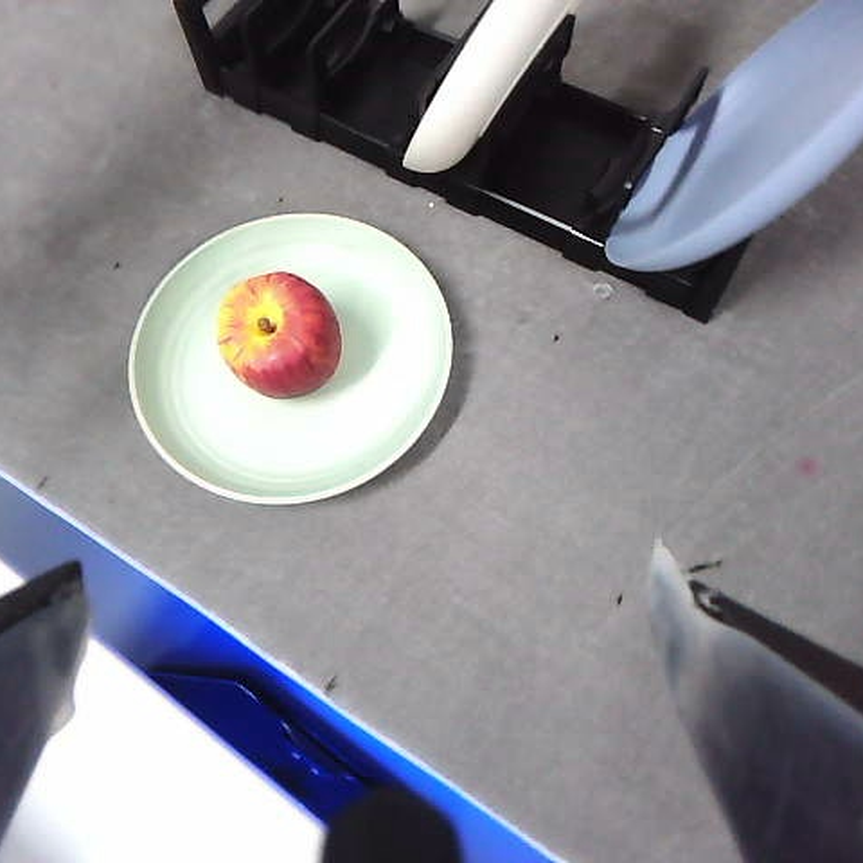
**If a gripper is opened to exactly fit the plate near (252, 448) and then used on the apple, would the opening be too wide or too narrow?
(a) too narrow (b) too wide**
(b)

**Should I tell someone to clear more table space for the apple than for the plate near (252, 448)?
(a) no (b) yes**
(a)

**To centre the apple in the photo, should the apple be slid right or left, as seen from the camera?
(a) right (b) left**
(a)

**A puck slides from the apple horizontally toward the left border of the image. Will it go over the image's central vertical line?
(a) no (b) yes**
(a)

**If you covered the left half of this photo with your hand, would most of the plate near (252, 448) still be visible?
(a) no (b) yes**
(a)

